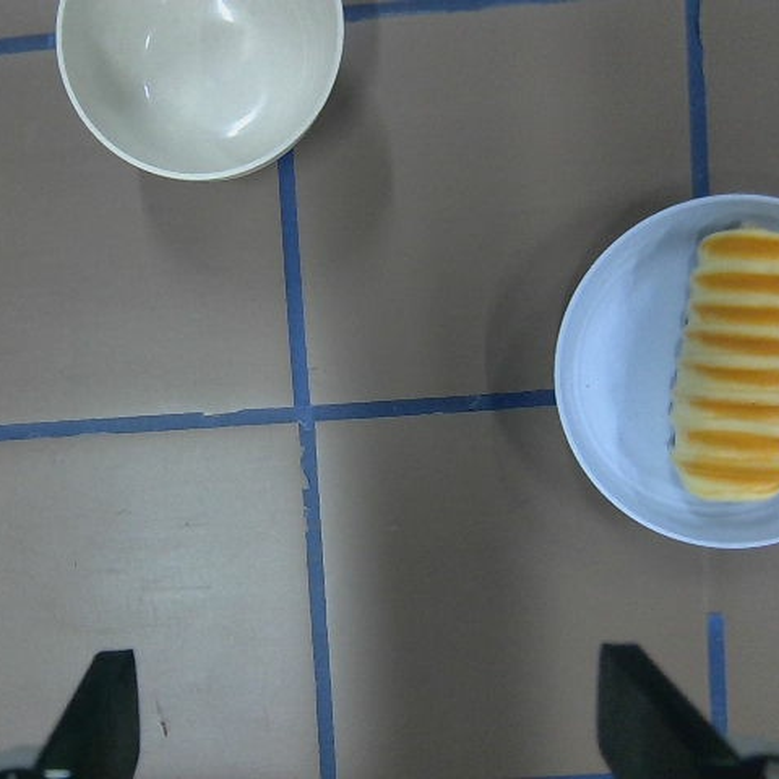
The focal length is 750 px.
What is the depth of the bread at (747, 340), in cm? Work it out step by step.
Real size ~ 14.9 cm
Edges: (725, 500), (763, 230)
Size in pixels = sqrt((763 - 725)**2 + (500 - 230)**2) = 273 px
Distance from the camera = focal length * real size / size in pixels = 750 * 14.9 / 273 = 40.9 cm
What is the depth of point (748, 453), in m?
0.407
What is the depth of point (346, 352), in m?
0.461
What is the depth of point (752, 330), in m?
0.402
